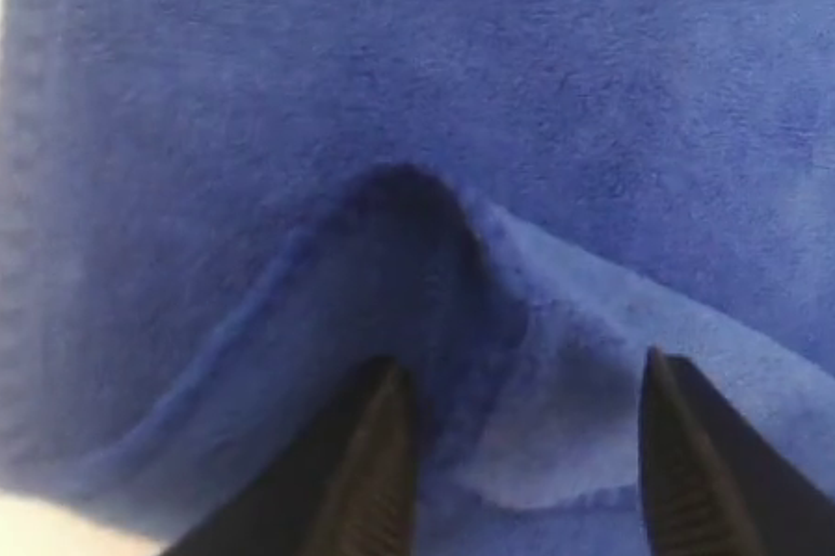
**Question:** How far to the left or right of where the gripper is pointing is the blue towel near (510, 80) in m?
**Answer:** Maybe 0.002 m left.

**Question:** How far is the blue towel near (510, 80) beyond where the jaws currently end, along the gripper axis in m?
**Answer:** It's 0.033 m.

